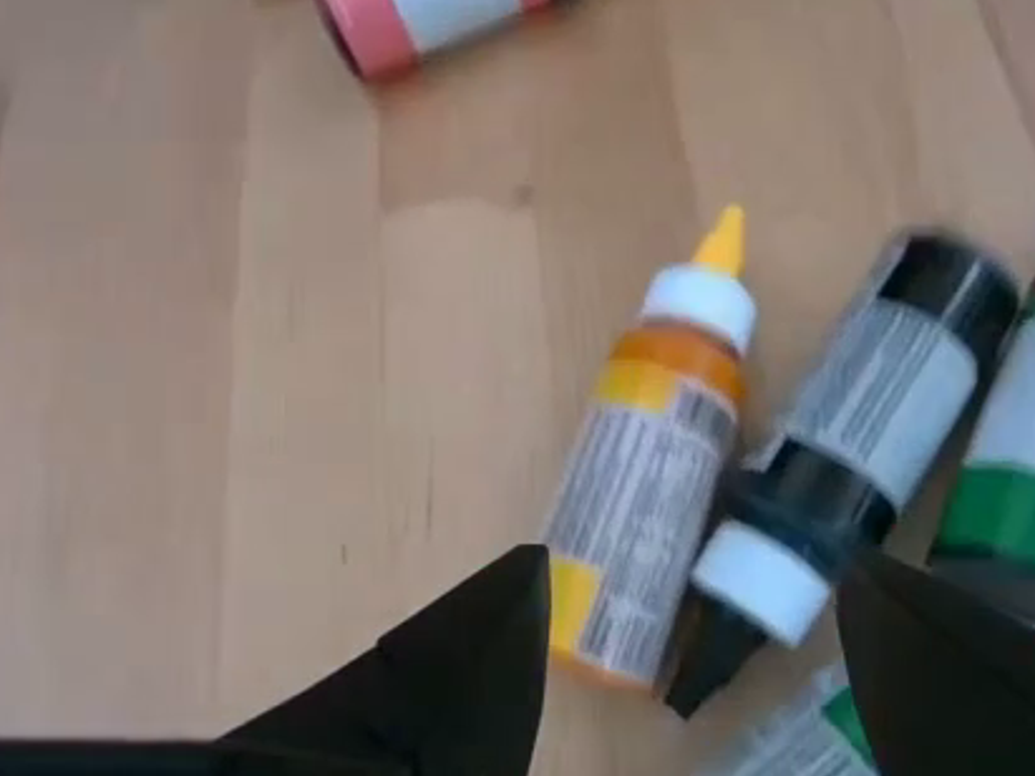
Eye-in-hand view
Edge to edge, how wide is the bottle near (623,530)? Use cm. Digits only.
3.1
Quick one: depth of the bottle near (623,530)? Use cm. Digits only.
17.1
